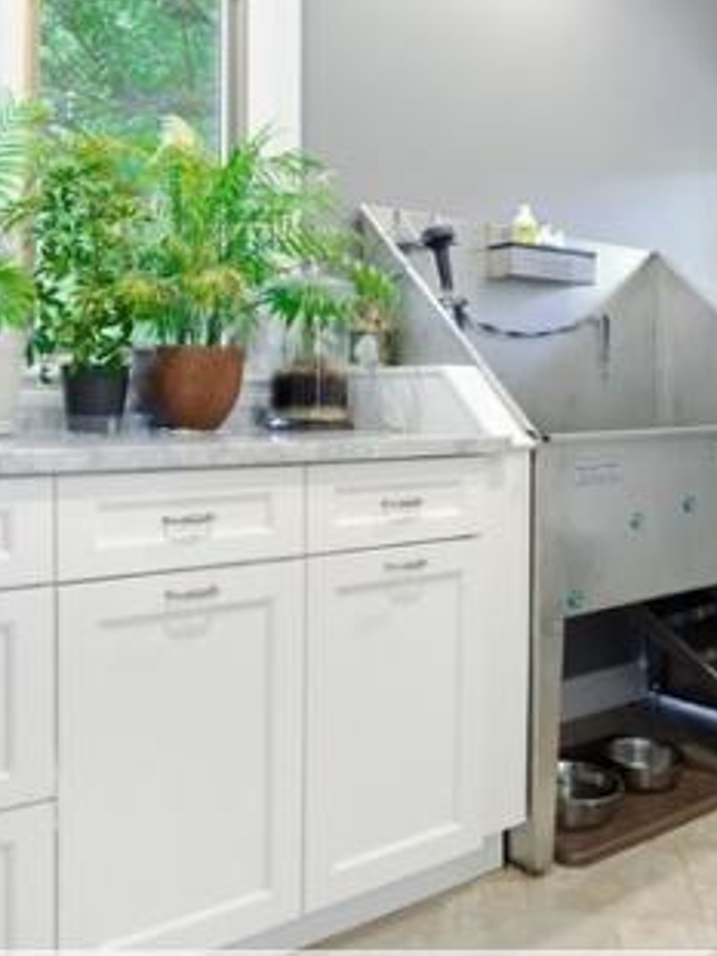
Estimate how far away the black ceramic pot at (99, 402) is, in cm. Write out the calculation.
Edges: (62, 397), (128, 397)
Physical span ≈ 12.7 cm
Span in pixels = 128 − 62 = 66 px
Focal length ≈ 910 px
Depth = focal length × physical span ÷ span in pixels = 910 × 12.7 ÷ 66 = 175.1 cm
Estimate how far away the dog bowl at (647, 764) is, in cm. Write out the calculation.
Edges: (608, 760), (679, 760)
Physical span ≈ 17.9 cm
Span in pixels = 679 − 608 = 71 px
Depth = focal length × physical span ÷ span in pixels = 910 × 17.9 ÷ 71 = 229.4 cm
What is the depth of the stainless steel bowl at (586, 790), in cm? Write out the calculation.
Edges: (584, 760), (584, 830)
Physical span ≈ 16.3 cm
Span in pixels = 830 − 760 = 70 px
Depth = focal length × physical span ÷ span in pixels = 910 × 16.3 ÷ 70 = 211.9 cm
